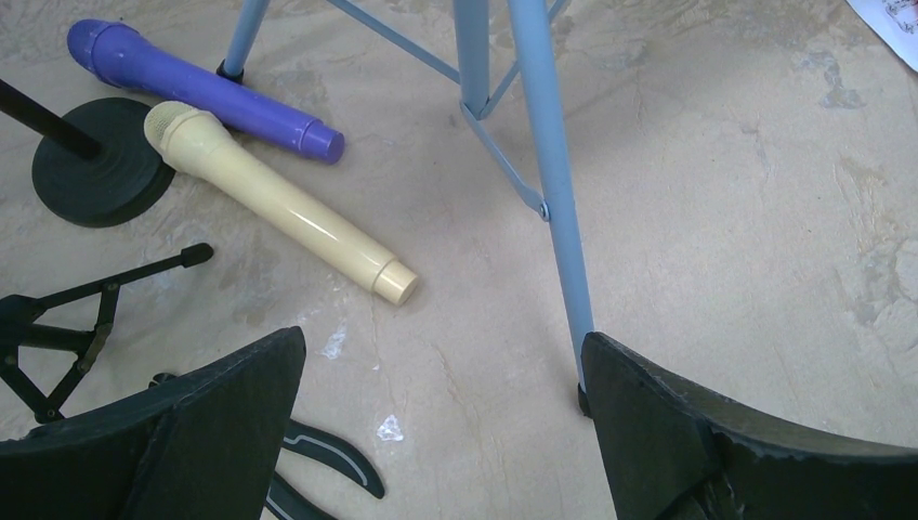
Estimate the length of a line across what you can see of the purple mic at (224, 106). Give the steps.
True span ≈ 23.2 cm
Endpoints: (69, 31), (336, 161)
Span in pixels = sqrt((336 - 69)^2 + (161 - 31)^2) = 297 px
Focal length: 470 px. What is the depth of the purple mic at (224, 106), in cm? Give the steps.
Distance = focal length * true span / span in pixels = 470 * 23.2 / 297 = 36.7 cm
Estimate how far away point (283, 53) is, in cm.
40.0
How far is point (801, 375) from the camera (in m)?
0.305
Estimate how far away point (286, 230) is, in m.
0.327
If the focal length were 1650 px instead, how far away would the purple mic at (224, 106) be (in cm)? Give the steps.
Distance = focal length * true span / span in pixels = 1650 * 23.2 / 297 = 128.9 cm
